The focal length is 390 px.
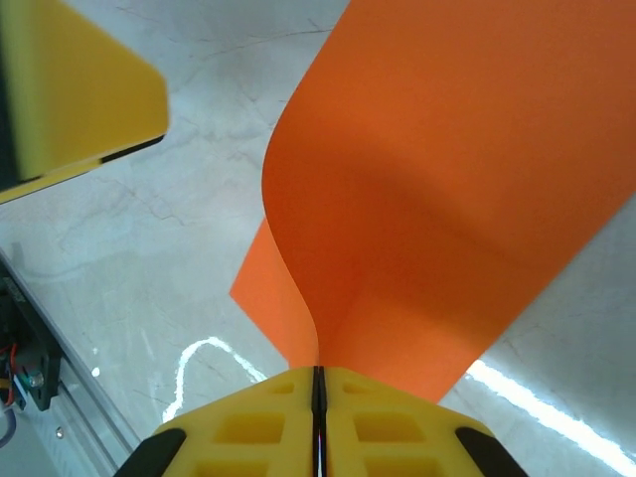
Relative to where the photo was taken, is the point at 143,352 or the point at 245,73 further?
the point at 143,352

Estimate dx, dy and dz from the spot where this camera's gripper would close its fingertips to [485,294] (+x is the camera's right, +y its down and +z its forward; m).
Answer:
(0.048, -0.019, 0.020)

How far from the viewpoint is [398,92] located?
124mm

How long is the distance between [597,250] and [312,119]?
9.9cm

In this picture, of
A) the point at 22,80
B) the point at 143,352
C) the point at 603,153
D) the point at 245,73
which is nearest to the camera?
the point at 22,80

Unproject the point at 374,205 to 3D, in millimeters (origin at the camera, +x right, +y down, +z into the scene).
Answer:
(20, -12, 132)

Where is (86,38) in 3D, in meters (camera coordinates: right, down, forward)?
(-0.045, -0.040, 0.076)

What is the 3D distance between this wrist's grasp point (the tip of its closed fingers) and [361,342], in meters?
0.049

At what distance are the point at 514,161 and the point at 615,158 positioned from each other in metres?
0.022

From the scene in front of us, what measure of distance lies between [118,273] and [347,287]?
0.176m

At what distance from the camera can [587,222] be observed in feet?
0.316

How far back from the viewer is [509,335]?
111 millimetres

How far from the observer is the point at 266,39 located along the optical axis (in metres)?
0.156

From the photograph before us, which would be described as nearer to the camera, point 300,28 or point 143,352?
point 300,28

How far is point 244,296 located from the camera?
0.178m

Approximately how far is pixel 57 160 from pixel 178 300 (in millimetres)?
150

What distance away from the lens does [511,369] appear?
111mm

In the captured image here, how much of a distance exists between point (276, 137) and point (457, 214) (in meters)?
0.079

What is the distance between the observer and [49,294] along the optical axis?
1.088 ft

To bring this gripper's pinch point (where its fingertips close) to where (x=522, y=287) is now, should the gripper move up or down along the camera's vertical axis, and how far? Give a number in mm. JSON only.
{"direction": "up", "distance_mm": 22}

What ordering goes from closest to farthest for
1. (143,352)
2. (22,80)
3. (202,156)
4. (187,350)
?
(22,80) → (202,156) → (187,350) → (143,352)

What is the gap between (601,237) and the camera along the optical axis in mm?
95

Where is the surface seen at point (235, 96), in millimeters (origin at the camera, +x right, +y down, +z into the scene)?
(-34, -63, 170)

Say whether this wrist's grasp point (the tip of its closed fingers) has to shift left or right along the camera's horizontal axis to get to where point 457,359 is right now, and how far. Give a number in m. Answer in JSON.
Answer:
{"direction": "right", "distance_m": 0.043}

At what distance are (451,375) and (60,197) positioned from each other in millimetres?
305

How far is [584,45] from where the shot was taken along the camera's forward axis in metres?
0.094

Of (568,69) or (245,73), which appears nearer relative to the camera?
(568,69)
